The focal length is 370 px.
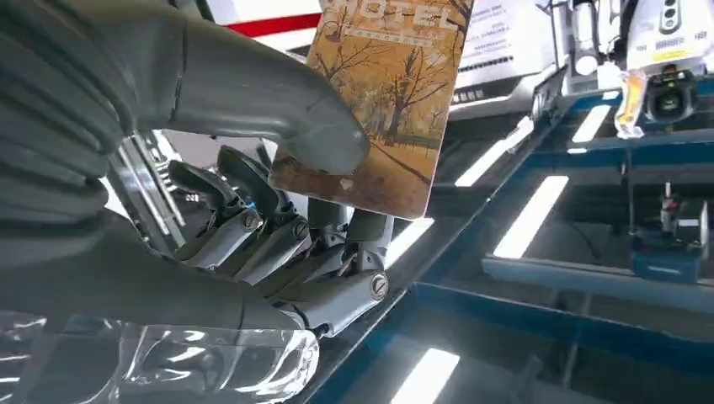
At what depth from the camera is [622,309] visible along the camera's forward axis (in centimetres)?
204.2

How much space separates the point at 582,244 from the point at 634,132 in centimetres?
136.5

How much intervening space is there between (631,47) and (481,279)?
1656 mm

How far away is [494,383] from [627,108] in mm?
1500

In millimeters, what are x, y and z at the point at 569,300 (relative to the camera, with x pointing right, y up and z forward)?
(1302, -583, 2217)

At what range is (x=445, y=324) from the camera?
2.39 m

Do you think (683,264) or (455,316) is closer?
(683,264)

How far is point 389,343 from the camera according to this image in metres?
2.38

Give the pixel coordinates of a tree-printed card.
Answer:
[383, 102]

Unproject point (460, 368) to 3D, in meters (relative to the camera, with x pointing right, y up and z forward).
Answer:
(0.594, -0.936, 2.076)

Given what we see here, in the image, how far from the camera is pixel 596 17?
1532 millimetres

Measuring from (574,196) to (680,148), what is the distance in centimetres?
99.3

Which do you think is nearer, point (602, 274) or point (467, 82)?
point (602, 274)

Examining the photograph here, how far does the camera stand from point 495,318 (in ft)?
7.34

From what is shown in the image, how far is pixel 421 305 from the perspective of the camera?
8.498ft

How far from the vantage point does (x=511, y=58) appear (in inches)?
224.89

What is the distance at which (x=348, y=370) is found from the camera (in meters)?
2.12

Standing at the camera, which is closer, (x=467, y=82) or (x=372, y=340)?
(x=372, y=340)
